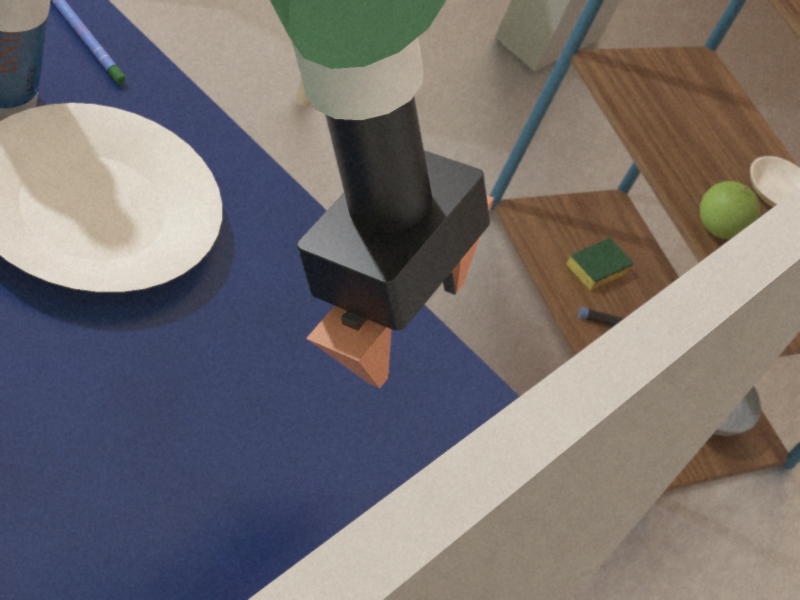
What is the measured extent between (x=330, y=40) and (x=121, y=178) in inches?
14.56

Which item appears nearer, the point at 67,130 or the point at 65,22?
the point at 67,130

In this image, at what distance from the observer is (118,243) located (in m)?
0.81

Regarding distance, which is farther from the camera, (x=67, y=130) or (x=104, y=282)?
(x=67, y=130)

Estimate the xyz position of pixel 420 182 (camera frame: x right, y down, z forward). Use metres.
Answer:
(0.009, -0.054, 0.603)

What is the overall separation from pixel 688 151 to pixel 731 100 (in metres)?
0.16

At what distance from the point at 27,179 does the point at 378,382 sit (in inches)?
11.64

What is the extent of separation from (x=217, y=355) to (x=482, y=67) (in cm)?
155.2

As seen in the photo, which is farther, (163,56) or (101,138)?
(163,56)

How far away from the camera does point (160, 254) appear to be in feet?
2.65

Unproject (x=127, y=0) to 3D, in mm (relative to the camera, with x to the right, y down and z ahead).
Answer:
(-431, -474, 2087)

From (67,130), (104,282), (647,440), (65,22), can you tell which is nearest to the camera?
(647,440)

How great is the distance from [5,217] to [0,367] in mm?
104

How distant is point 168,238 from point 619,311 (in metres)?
1.23

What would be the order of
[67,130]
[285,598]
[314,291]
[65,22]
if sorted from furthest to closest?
[65,22], [67,130], [314,291], [285,598]

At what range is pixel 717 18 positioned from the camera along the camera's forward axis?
2589mm

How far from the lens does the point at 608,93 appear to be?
1.77 m

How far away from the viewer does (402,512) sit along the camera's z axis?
0.34m

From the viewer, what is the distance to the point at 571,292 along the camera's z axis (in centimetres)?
195.0

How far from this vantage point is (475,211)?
64.1 centimetres

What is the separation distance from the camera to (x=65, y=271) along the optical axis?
77.5cm

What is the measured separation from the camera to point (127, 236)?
2.684ft

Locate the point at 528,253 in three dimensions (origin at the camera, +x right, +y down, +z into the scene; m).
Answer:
(0.192, -0.070, 1.975)
